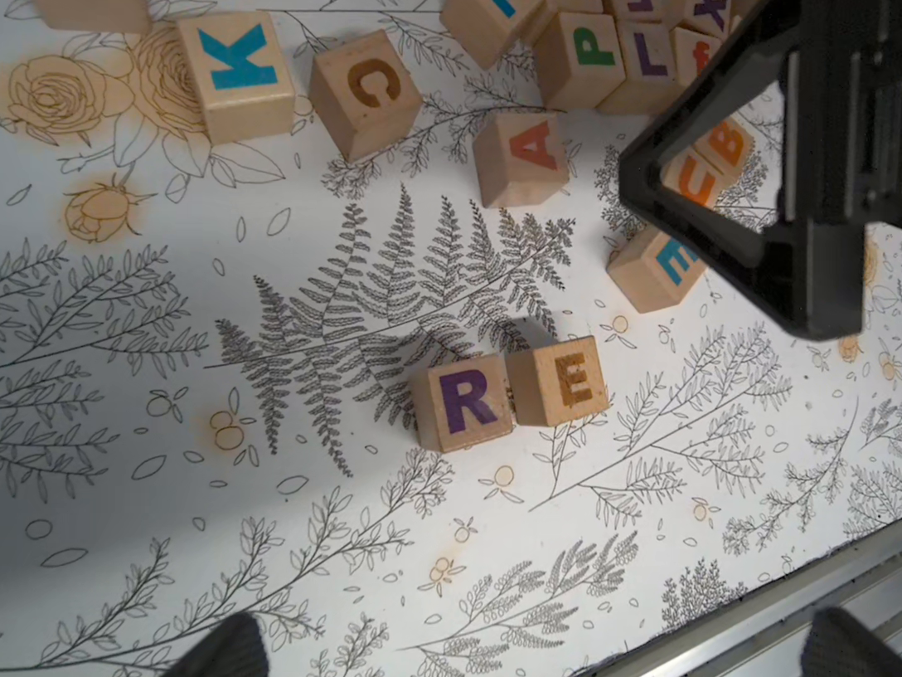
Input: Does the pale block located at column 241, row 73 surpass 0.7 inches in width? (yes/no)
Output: Yes.
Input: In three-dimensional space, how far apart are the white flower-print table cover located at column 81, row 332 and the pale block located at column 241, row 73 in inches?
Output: 3.8 inches.
